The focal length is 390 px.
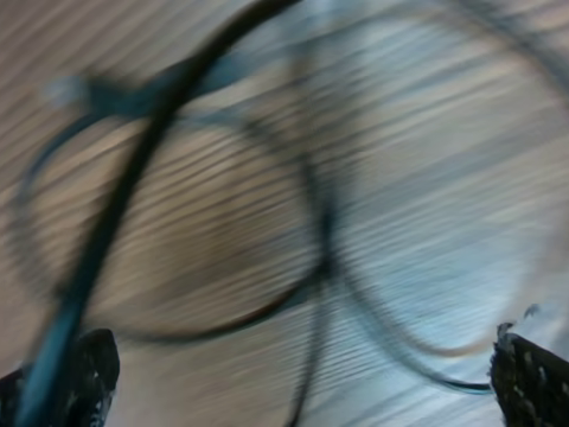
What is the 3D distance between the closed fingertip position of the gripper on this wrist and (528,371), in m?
0.049

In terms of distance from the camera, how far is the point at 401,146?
0.532ft

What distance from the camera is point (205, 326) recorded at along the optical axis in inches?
7.78

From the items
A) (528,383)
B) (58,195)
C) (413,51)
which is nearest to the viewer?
(528,383)

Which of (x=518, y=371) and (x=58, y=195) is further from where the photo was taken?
(x=58, y=195)

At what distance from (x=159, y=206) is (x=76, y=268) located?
56mm

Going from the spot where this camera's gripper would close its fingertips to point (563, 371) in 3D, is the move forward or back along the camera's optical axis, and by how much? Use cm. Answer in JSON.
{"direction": "back", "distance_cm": 2.6}

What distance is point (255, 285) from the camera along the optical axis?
0.618 ft

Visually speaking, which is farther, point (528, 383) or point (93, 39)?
point (93, 39)

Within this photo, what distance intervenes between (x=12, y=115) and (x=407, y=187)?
17.7 cm

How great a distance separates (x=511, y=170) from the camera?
0.160m

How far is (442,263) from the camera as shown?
0.576ft

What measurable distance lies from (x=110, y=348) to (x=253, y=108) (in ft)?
0.350

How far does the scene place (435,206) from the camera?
0.552 feet

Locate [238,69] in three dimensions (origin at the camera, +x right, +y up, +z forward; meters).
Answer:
(-0.019, 0.059, 0.160)

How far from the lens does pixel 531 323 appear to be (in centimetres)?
18.0

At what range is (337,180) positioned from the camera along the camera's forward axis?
0.169 m

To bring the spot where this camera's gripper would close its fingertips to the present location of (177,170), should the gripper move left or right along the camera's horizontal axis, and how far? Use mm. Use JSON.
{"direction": "left", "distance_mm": 53}

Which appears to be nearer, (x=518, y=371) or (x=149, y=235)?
(x=518, y=371)

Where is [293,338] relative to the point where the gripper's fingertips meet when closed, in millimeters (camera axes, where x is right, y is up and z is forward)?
(0, -29, 100)

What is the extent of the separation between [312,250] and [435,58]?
97 mm

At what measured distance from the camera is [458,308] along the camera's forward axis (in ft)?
0.596

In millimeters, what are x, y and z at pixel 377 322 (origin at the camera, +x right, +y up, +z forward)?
(46, -54, 188)

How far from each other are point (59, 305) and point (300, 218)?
13.2 centimetres

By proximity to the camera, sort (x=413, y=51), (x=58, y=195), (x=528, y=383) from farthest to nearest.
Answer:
(x=58, y=195)
(x=413, y=51)
(x=528, y=383)

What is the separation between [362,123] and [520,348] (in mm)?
107

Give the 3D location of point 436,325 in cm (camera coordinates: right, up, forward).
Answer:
(7.5, -5.5, 18.5)
